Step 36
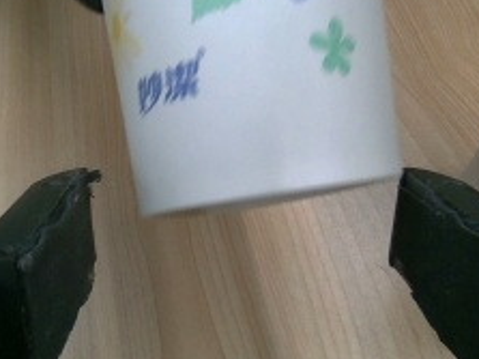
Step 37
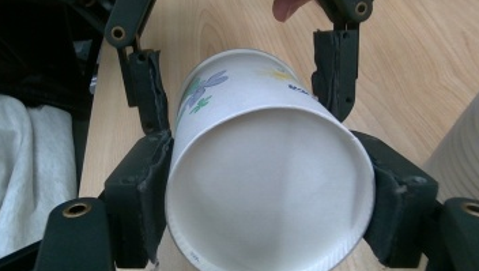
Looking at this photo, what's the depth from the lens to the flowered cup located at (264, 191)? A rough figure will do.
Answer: 73 mm.
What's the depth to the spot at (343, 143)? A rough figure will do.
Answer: 71 mm.
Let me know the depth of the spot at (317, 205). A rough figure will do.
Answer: 75 mm.
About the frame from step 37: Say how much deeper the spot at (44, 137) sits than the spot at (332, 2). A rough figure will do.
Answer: 159 mm.
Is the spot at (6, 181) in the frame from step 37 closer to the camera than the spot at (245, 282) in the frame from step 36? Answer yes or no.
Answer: No.
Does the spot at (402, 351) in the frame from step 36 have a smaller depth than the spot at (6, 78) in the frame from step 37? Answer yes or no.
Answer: Yes.
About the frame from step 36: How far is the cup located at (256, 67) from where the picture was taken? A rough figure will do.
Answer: 87 mm.
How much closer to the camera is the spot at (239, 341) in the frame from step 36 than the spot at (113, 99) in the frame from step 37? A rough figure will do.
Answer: 112 mm.
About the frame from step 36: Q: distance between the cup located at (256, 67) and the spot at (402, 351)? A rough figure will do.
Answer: 128 mm.
